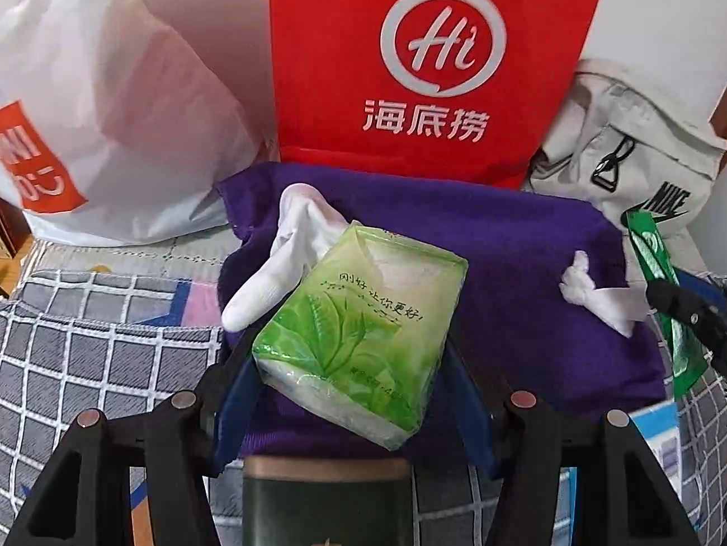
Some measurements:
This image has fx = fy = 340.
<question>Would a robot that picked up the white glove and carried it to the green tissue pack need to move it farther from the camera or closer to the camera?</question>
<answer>closer</answer>
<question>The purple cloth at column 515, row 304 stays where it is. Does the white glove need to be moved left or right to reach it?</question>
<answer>right</answer>
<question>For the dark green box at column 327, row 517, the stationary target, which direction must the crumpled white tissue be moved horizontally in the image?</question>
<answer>left</answer>
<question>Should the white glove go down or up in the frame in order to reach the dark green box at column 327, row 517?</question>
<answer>down</answer>
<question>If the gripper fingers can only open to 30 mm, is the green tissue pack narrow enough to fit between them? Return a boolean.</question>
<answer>False</answer>
